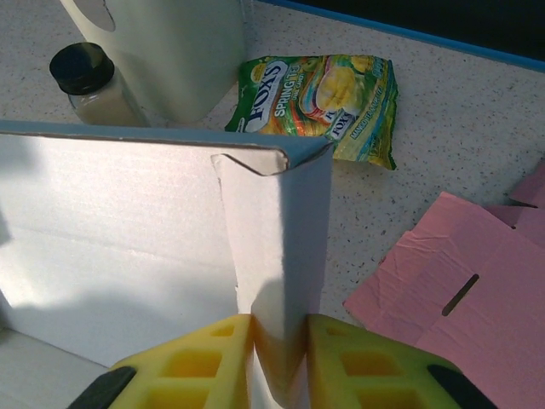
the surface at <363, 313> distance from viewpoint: 24.2 cm
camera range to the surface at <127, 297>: 14.3 cm
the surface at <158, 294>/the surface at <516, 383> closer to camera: The surface at <158, 294>
